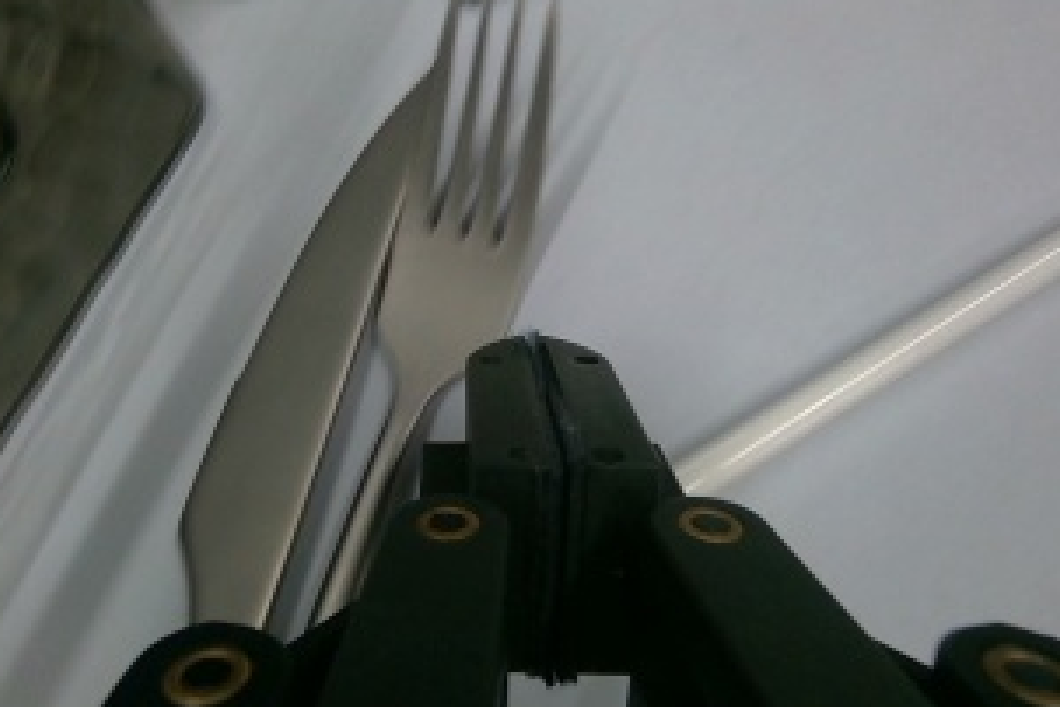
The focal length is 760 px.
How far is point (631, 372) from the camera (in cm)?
12.6
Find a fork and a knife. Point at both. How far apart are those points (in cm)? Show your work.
Fork: pixel (456, 257), depth ≈ 13.5 cm
Knife: pixel (260, 463), depth ≈ 12.6 cm
Difference in the image plane ≈ 4.8 cm
Depth difference = 13.5 − 12.6 = 0.9 cm
Total distance = √(difference in the image plane² + depth difference²) = √(4.8² + 0.9²) = 4.9 cm
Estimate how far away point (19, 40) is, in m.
0.11
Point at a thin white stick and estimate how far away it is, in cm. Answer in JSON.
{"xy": [1033, 267], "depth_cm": 12.4}
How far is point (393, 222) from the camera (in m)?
0.14
